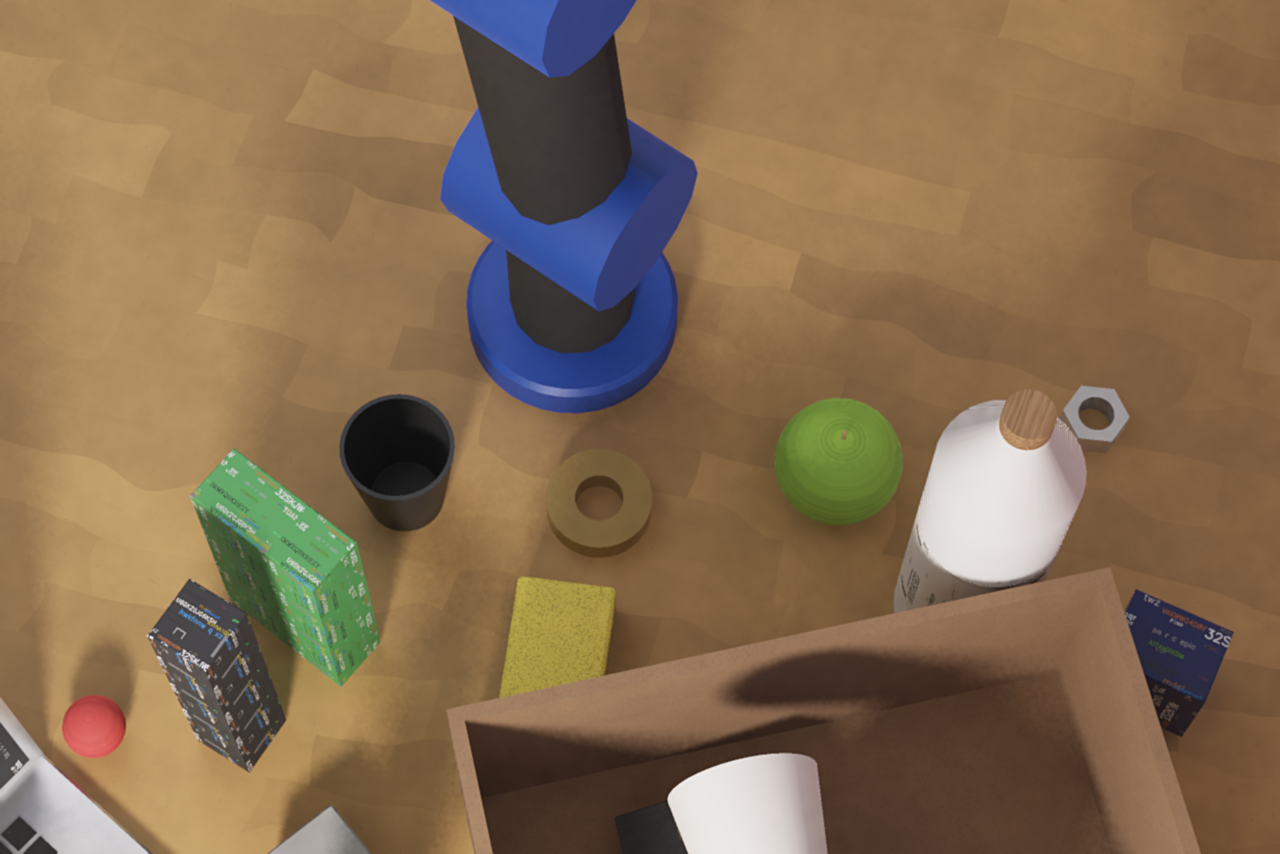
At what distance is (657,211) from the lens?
1.628 metres

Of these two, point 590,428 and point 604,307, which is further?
point 590,428

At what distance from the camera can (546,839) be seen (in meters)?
1.680

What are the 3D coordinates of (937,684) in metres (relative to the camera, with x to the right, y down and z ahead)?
(0.189, 0.163, 1.691)

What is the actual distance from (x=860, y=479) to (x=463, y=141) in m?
0.336

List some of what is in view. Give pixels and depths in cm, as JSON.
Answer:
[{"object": "sponge", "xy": [557, 634], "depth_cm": 170.1}, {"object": "bottle", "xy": [993, 503], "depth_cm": 150.5}]

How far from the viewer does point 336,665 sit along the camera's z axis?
5.521 feet

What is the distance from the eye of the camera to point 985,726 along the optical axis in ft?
5.621

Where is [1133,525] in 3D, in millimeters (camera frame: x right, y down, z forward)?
(328, 65, 1773)

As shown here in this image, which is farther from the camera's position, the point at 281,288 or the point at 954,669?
the point at 281,288

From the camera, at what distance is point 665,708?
160.5cm

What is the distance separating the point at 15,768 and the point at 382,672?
23.8cm

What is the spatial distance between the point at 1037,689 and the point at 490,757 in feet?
1.198

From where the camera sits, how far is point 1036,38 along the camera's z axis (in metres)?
1.921

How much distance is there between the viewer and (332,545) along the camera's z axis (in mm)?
1564

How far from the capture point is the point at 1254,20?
6.331 feet

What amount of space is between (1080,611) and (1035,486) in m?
0.152

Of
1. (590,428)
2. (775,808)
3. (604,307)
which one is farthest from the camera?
(590,428)
